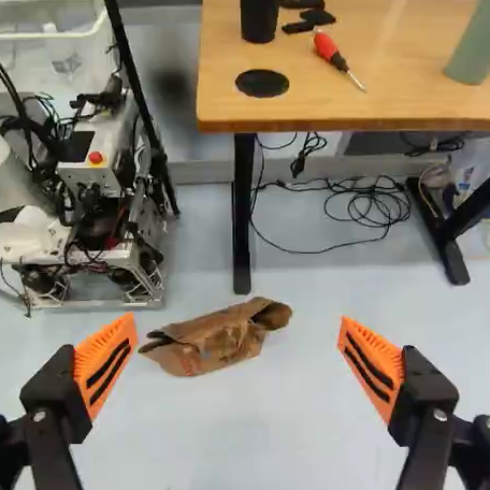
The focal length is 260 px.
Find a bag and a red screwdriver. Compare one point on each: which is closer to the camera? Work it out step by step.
Bag: at (219, 340), depth ≈ 67.9 cm
Red screwdriver: at (327, 48), depth ≈ 47.7 cm
Depths: 47.7 < 67.9
Closer: red screwdriver
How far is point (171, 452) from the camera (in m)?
0.771
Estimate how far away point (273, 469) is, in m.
0.752
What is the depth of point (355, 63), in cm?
47.8
